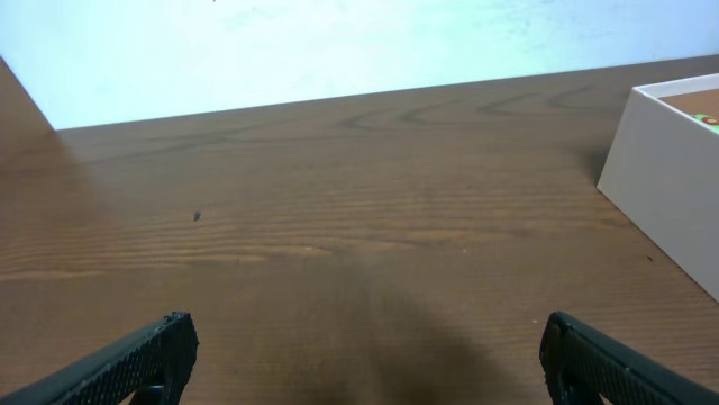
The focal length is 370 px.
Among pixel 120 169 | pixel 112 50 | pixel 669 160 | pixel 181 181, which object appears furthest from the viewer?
pixel 112 50

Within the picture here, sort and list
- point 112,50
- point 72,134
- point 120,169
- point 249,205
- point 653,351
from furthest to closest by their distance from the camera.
point 72,134 > point 112,50 > point 120,169 > point 249,205 > point 653,351

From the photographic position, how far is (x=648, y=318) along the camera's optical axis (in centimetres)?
24.6

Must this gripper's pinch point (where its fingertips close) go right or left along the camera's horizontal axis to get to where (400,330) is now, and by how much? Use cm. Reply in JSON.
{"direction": "right", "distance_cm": 2.8}

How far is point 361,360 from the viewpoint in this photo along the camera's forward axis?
0.811ft

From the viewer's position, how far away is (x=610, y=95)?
0.494m

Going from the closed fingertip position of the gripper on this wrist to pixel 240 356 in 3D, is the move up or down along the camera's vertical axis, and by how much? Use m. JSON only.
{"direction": "down", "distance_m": 0.076}

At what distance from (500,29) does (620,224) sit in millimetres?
345

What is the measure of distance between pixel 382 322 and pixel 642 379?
21.5 cm

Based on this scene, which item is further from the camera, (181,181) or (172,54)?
(172,54)

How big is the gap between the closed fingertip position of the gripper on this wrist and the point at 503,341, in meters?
0.189

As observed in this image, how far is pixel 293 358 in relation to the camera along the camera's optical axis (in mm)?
254

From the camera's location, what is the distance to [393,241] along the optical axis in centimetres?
33.0

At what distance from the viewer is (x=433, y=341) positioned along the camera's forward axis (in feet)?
0.826

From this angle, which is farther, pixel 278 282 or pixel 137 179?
pixel 137 179

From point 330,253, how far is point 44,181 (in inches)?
17.51

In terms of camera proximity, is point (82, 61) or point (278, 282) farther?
point (82, 61)

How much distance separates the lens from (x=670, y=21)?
523 millimetres

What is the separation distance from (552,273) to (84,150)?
64.8cm

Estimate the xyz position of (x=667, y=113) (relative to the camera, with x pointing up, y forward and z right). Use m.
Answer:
(0.064, 0.258, 0.219)

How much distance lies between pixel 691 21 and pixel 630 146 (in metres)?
0.401

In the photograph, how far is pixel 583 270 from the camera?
28.2 centimetres

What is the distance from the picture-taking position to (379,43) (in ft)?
1.767

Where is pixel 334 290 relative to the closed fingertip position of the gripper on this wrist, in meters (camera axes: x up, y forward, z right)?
(-0.037, 0.200, -0.022)

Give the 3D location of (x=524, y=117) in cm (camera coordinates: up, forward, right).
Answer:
(11.1, 47.4, 21.1)

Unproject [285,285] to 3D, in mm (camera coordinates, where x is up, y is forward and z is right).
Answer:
(-69, 306, -64)

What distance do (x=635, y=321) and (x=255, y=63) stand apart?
0.550 m
